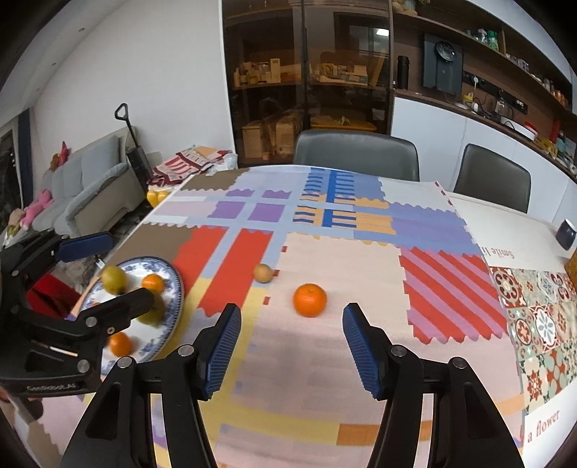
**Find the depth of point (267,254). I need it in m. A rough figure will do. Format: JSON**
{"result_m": 0.34}

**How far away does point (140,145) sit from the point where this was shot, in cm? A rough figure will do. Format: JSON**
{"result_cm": 139}

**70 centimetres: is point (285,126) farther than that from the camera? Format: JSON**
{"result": true}

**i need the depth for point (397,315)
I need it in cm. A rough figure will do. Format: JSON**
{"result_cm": 25}

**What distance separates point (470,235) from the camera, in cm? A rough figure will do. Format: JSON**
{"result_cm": 36}

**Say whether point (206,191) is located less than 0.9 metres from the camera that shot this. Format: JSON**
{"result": true}

